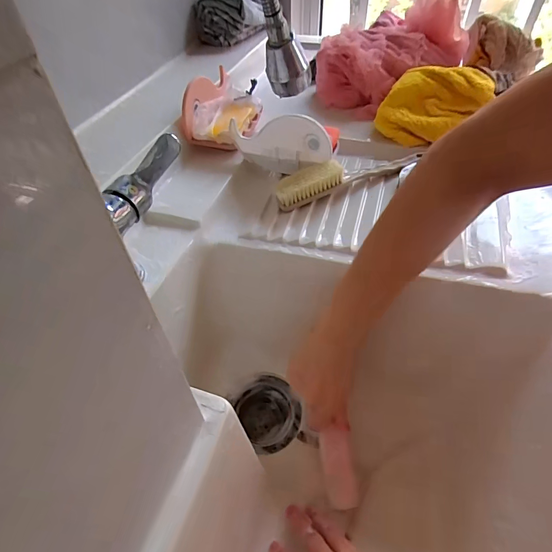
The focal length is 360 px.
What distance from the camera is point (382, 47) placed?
0.57 meters

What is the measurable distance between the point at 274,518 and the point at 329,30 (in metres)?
1.62

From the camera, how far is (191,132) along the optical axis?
51.8 cm

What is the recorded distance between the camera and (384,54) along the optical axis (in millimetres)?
568

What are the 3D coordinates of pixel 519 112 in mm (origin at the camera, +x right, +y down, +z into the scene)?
(162, -108, 239)

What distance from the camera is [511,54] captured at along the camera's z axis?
0.61 meters

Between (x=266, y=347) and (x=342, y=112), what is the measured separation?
410 millimetres

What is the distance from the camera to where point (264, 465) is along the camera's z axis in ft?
1.62

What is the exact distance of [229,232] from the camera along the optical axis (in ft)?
1.48

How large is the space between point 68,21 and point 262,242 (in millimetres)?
566

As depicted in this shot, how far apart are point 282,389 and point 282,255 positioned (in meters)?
0.21

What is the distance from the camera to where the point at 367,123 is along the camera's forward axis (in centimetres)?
58.6

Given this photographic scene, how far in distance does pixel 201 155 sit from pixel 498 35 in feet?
1.79

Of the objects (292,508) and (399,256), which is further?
(292,508)

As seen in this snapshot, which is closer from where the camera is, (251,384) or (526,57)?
(251,384)

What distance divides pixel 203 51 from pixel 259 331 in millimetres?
605

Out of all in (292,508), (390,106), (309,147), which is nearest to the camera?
(292,508)

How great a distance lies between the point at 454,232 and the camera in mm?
306

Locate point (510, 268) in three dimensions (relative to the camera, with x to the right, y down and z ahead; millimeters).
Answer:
(247, -8, 380)

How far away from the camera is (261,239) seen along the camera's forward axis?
0.45m

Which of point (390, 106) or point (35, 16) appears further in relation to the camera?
point (35, 16)

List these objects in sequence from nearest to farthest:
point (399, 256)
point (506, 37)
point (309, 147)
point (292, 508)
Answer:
point (399, 256), point (292, 508), point (309, 147), point (506, 37)

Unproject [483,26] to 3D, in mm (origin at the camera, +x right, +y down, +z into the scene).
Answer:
(362, -435, 628)
